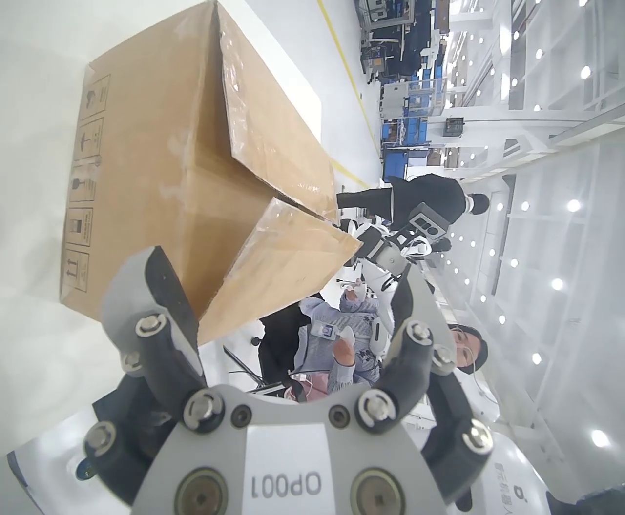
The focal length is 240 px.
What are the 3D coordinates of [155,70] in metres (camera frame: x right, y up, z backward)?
(-0.101, 0.130, -0.157)

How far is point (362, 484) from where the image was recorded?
49 millimetres

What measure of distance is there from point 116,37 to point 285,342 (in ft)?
3.456

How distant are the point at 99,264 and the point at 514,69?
8.480m

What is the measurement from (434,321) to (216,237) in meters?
0.141

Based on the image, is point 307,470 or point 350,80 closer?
point 307,470

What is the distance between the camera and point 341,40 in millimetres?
3001

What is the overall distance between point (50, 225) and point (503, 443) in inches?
29.59

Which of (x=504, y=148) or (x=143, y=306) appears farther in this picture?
(x=504, y=148)

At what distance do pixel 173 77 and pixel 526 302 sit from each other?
759.7 cm

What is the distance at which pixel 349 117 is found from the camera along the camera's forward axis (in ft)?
12.356

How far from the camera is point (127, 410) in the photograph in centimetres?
6.9

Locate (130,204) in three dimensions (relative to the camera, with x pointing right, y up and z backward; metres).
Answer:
(-0.120, 0.035, -0.164)

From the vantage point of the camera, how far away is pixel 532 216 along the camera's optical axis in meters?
5.257

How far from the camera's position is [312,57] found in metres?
2.245

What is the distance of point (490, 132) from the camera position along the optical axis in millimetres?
5689

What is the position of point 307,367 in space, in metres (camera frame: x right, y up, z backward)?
(0.050, -0.518, -1.047)

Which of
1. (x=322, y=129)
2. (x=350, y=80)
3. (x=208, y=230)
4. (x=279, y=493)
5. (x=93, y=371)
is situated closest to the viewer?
(x=279, y=493)

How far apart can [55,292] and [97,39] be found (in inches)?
10.03

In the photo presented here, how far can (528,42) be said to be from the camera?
14.865 ft

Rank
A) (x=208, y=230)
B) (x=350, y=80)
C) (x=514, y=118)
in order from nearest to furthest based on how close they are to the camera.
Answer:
1. (x=208, y=230)
2. (x=350, y=80)
3. (x=514, y=118)

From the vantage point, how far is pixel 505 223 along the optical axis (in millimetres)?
6107

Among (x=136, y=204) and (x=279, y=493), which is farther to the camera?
(x=136, y=204)
